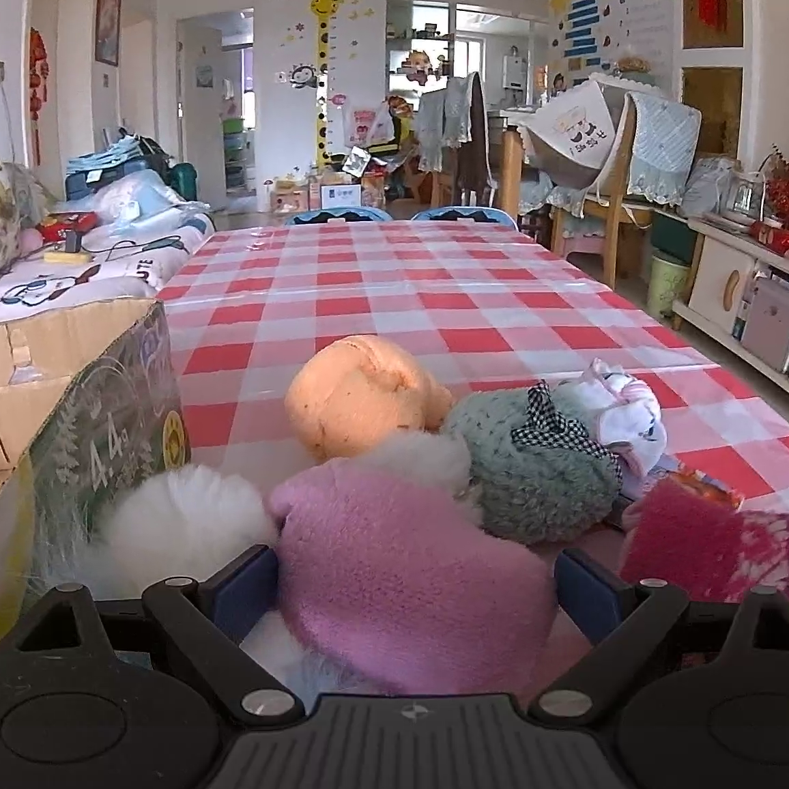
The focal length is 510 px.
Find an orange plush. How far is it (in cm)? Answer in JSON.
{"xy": [362, 390], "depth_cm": 21.7}
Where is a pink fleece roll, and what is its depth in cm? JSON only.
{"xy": [392, 583], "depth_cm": 11.9}
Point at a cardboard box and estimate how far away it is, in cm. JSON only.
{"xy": [2, 426], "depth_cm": 23.1}
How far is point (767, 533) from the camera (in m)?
0.13
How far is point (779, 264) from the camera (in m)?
1.05
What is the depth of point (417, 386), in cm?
23.3
